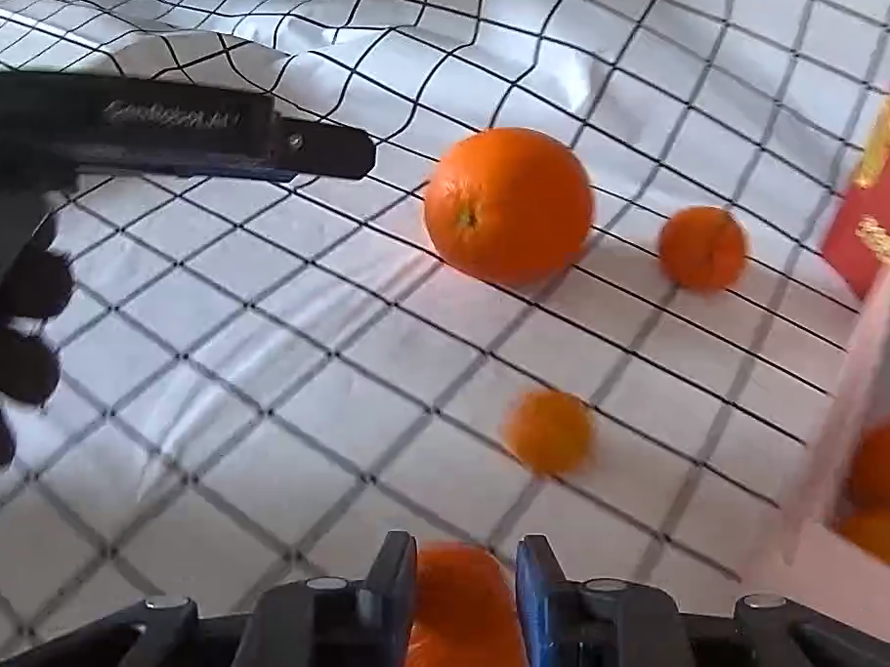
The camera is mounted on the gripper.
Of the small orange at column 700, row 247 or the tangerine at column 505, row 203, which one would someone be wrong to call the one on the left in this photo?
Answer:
The small orange
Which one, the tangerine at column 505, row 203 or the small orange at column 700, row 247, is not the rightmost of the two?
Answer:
The tangerine
